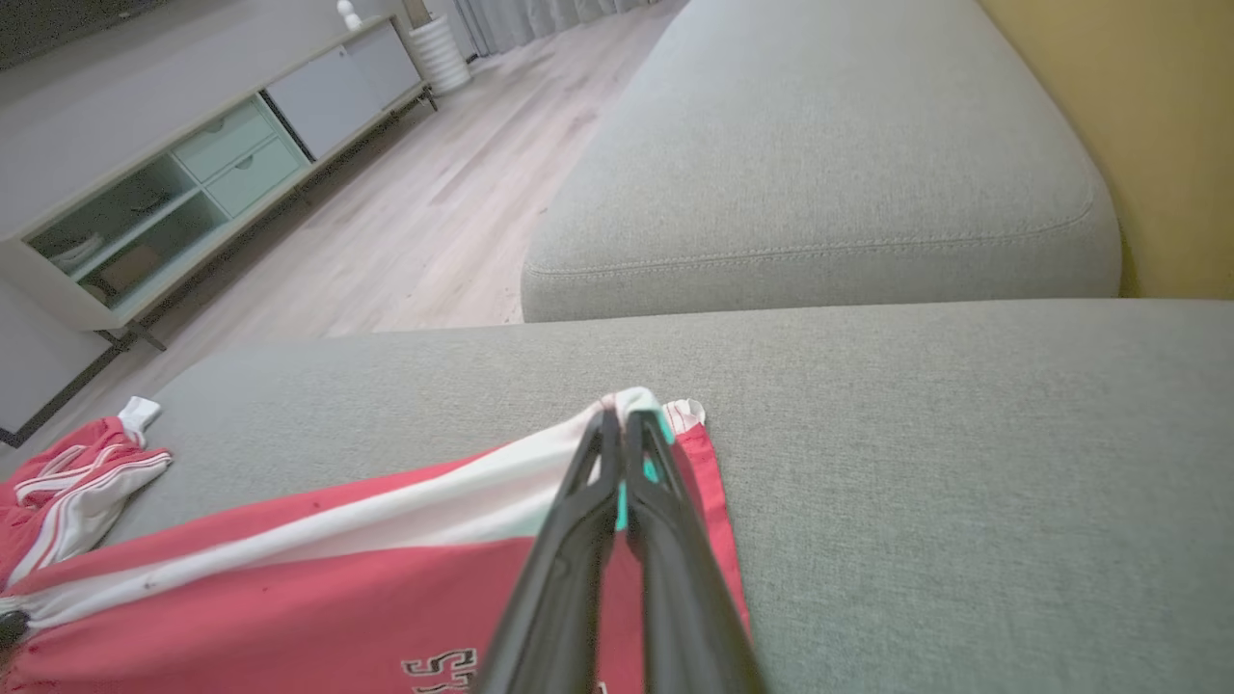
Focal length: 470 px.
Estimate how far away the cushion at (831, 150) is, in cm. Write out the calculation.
Real span ~ 49.7 cm
Edges: (579, 162), (1076, 140)
Apparent span = sqrt((1076 - 579)**2 + (162 - 140)**2) = 497 px
Depth = focal length * real span / apparent span = 470 * 49.7 / 497 = 47.0 cm
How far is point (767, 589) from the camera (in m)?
0.19
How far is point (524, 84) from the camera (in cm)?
245.8
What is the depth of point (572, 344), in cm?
35.4
